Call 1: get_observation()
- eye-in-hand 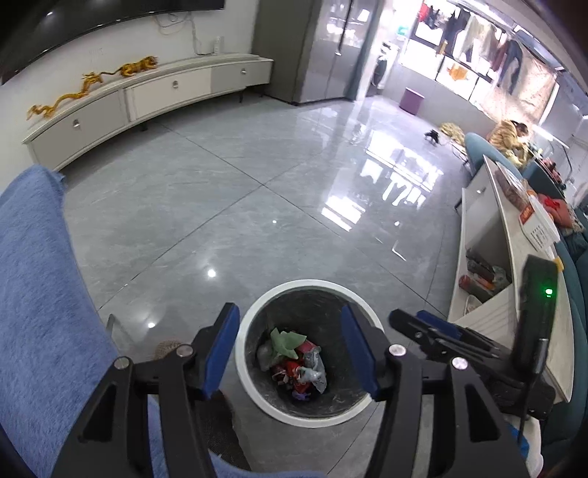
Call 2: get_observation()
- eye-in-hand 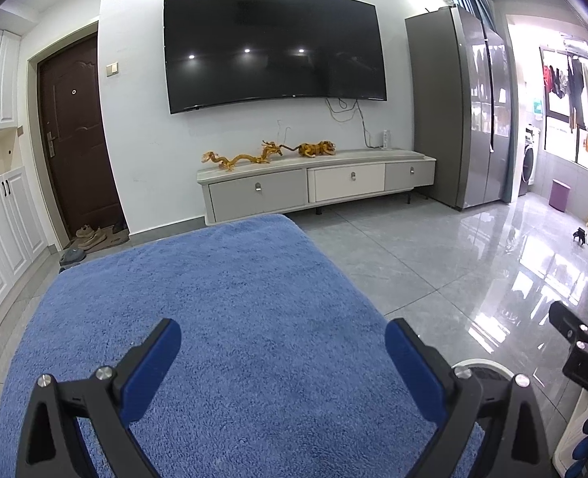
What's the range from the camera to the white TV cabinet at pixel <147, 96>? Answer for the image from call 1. Approximately 874 mm.
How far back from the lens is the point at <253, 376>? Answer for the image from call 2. It's about 214 mm away.
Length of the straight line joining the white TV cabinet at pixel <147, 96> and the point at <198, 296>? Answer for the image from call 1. 1182 mm or so.
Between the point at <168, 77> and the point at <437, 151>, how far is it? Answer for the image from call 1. About 2383 mm.
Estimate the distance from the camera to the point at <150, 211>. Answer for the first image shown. It's about 735 mm away.
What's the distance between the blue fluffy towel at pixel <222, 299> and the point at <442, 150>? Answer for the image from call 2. ~2072 mm
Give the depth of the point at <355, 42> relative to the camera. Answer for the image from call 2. Depth: 1362 mm.
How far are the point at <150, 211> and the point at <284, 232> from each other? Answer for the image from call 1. roughly 519 mm
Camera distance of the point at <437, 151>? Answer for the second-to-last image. 1790 mm or so.
